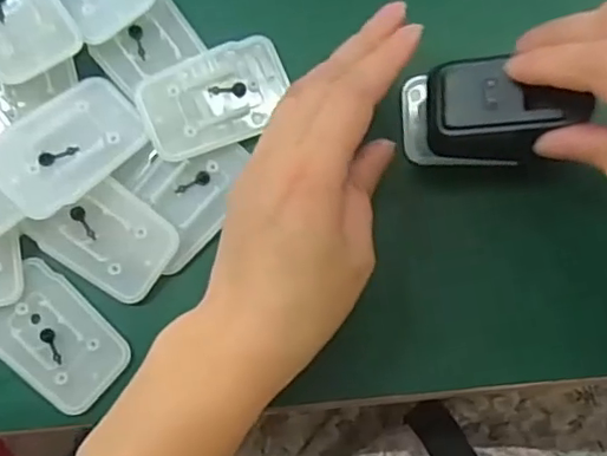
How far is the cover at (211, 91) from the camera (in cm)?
31.1
